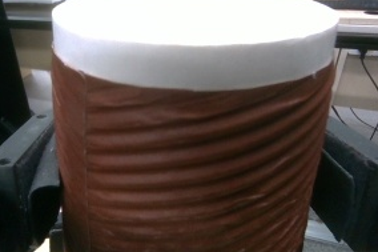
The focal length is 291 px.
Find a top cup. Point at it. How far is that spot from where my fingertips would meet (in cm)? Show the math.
Where the fingertips would meet: at (174, 119), depth ≈ 11.2 cm
Top cup: at (192, 143), depth ≈ 5.1 cm
Ahead = object depth - fingertip depth = 5.1 - 11.2 = -6.1 cm
Right of the fingertips ≈ -0.2 cm
Down from the fingertips ≈ 0.1 cm
Distance = √(ahead² + right² + down²) = √((-6.1)² + (-0.2)² + 0.1²) = 6.1 cm
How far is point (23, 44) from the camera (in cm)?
172.5
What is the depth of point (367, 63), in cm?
120.0
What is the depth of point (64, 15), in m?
0.060
